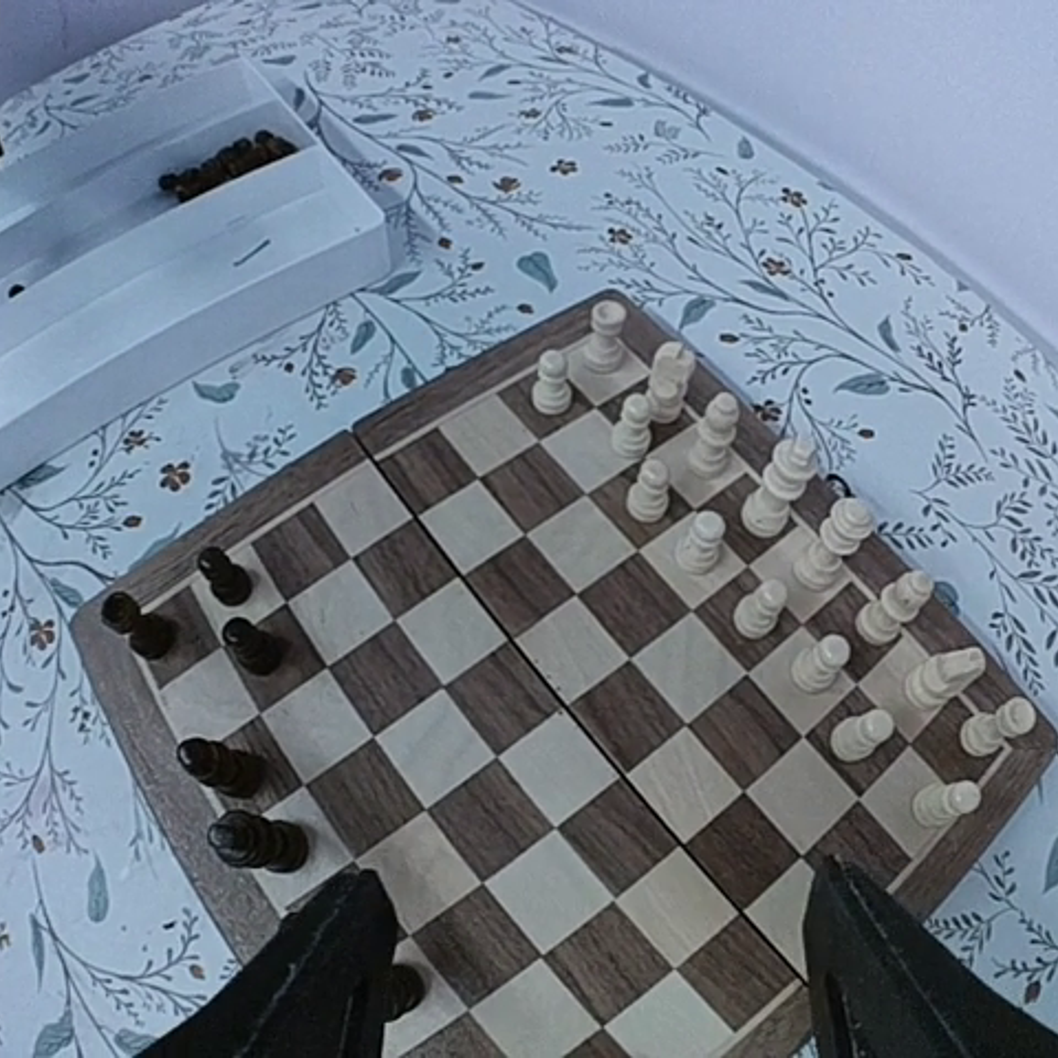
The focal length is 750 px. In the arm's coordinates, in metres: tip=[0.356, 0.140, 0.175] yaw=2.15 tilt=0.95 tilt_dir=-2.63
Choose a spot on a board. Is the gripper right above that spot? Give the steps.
Board: at (510, 715)
Where the gripper would land: (558, 907)
Offset right in the image ≈ -0.016 m
Offset up in the image ≈ 0.064 m
Image right, in the arm's axes = (cos(yaw), sin(yaw)) = (cos(2.15), sin(2.15)) = (-0.547, 0.837)
Image up, in the arm's axes = (-sin(yaw), cos(yaw)) = (-0.837, -0.547)
Move = offset right × image right + offset up × image up = -0.016 × (-0.547, 0.837) + 0.064 × (-0.837, -0.547) = (-0.045, -0.048) m
Target = tip + move = (0.356, 0.140) + (-0.045, -0.048) = (0.311, 0.092) m
Distance to move = √((-0.045)² + (-0.048)²) = 0.066 m
Lined up (within 0.02 m)? 0.066 ≥ 0.02, so no
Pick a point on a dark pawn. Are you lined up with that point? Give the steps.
Dark pawn: at (225, 770)
Where the gripper would land: (558, 907)
Offset right in the image ≈ -0.104 m
Offset up in the image ≈ 0.036 m
Image right, in the arm's axes = (cos(yaw), sin(yaw)) = (cos(2.15), sin(2.15)) = (-0.547, 0.837)
Image up, in the arm's axes = (-sin(yaw), cos(yaw)) = (-0.837, -0.547)
Move = offset right × image right + offset up × image up = -0.104 × (-0.547, 0.837) + 0.036 × (-0.837, -0.547) = (0.027, -0.107) m
Target = tip + move = (0.356, 0.140) + (0.027, -0.107) = (0.383, 0.033) m
Distance to move = √(0.027² + (-0.107)²) = 0.110 m
Lined up (within 0.02 m)? 0.110 ≥ 0.02, so no
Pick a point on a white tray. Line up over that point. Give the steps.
White tray: at (148, 287)
Where the gripper would land: (558, 907)
Offset right in the image ≈ -0.234 m
Offset up in the image ≈ 0.300 m
Image right, in the arm's axes = (cos(yaw), sin(yaw)) = (cos(2.15), sin(2.15)) = (-0.547, 0.837)
Image up, in the arm's axes = (-sin(yaw), cos(yaw)) = (-0.837, -0.547)
Move = offset right × image right + offset up × image up = -0.234 × (-0.547, 0.837) + 0.300 × (-0.837, -0.547) = (-0.123, -0.360) m
Target = tip + move = (0.356, 0.140) + (-0.123, -0.360) = (0.233, -0.220) m
Distance to move = √((-0.123)² + (-0.360)²) = 0.380 m
Lined up already (within 0.02 m)? 0.380 ≥ 0.02, so no
